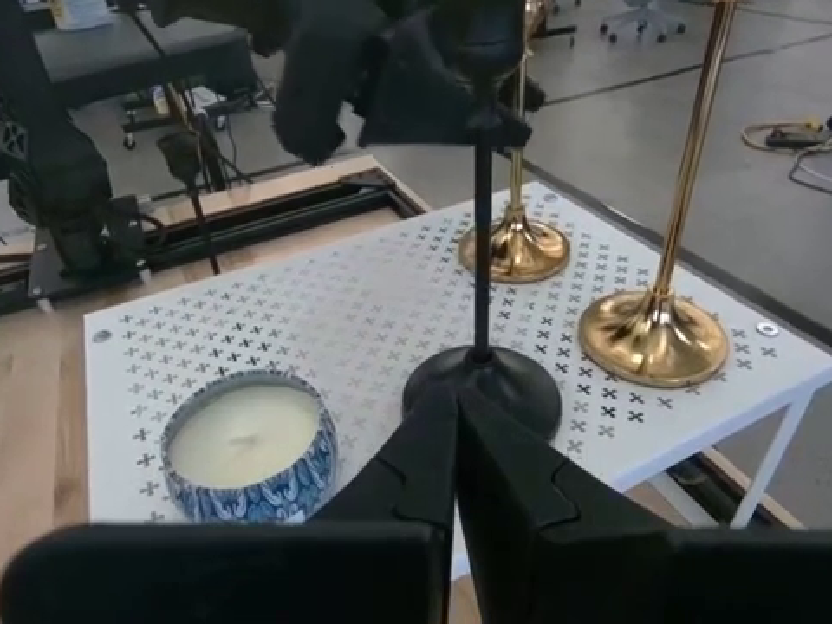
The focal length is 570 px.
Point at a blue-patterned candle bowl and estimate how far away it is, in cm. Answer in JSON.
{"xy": [283, 500], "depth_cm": 18.5}
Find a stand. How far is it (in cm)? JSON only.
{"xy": [498, 371], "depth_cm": 23.2}
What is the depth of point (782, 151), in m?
2.655
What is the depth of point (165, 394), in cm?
26.9
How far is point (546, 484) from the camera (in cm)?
6.7
